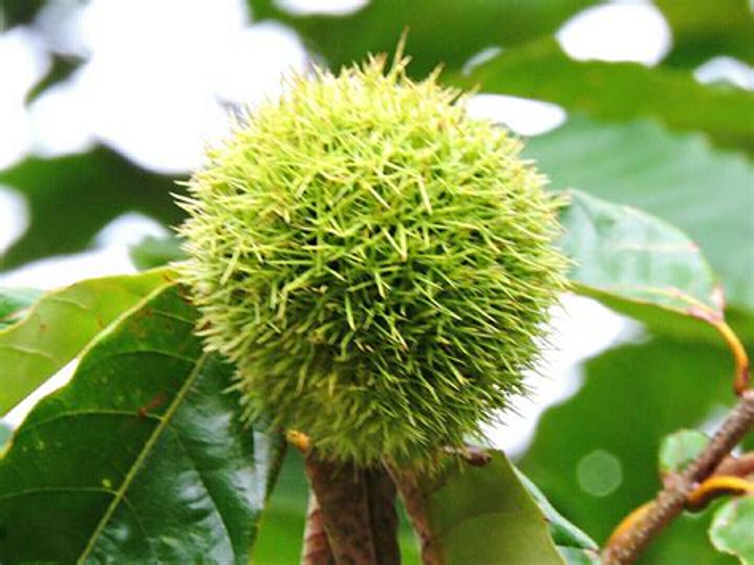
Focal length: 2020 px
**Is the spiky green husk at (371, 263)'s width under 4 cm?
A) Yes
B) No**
B) No

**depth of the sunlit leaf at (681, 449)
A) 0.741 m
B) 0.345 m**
B) 0.345 m

